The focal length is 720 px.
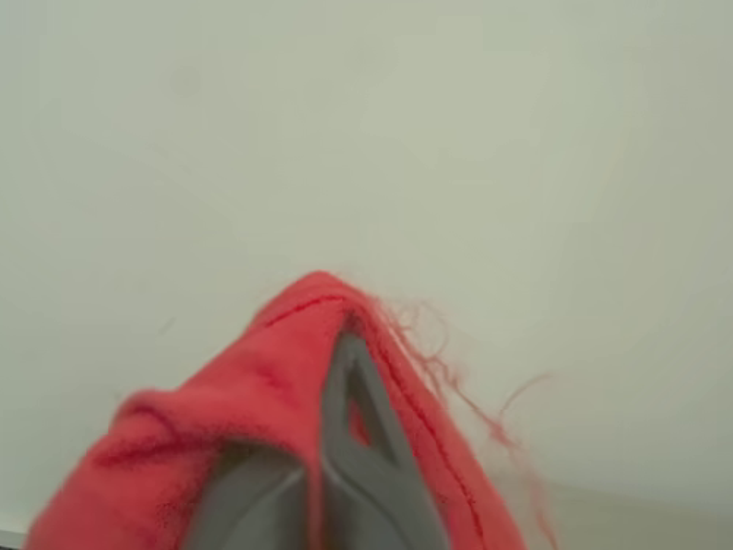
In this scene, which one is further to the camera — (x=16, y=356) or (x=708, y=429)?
(x=708, y=429)

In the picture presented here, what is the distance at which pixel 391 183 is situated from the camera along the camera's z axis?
2.251 feet

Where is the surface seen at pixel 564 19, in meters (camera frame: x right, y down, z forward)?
(0.175, -0.227, 0.657)

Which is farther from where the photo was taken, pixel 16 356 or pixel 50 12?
pixel 16 356

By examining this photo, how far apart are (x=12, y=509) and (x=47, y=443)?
95 millimetres

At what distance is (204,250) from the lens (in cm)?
68.4

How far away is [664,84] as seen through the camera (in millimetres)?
682

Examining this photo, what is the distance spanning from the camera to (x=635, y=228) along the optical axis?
2.380ft

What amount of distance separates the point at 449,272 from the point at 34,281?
40.7cm

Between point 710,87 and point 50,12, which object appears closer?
point 50,12

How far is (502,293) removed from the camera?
0.731m

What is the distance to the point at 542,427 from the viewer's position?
0.783m

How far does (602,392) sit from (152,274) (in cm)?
49.3

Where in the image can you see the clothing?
[132,536]

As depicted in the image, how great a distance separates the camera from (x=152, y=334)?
27.66 inches

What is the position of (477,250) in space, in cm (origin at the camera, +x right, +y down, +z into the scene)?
(10.9, -2.4, 71.5)

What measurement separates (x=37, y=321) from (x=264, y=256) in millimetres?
234

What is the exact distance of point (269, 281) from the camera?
0.675 meters
